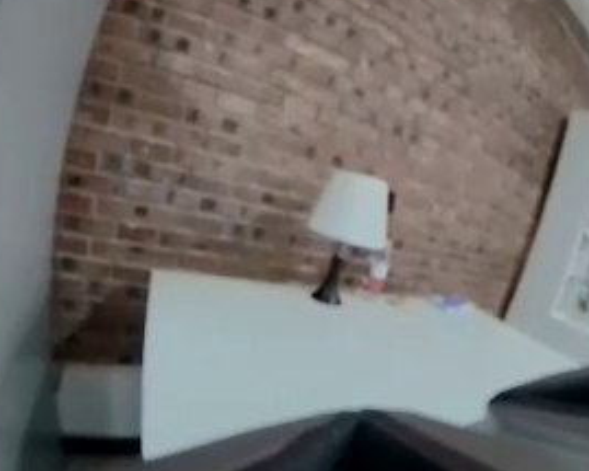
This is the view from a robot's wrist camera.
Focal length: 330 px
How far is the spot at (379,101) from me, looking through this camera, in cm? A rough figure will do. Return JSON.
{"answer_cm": 106}

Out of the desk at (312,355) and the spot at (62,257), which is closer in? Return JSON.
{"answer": "desk at (312,355)"}

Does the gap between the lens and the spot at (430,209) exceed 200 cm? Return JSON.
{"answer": false}

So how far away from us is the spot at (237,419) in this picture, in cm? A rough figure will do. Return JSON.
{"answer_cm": 40}

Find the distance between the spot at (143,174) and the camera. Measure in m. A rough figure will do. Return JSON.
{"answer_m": 0.87}

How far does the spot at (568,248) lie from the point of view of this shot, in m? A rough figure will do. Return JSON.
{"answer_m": 1.33}

